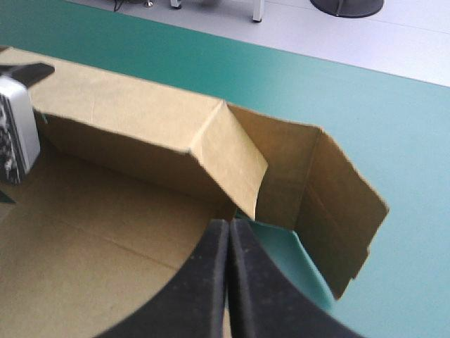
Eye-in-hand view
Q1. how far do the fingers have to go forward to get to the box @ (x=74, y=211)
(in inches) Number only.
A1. 12.0

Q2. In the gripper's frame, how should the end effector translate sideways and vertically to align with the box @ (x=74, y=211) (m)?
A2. 0.202 to the left / 0.165 down

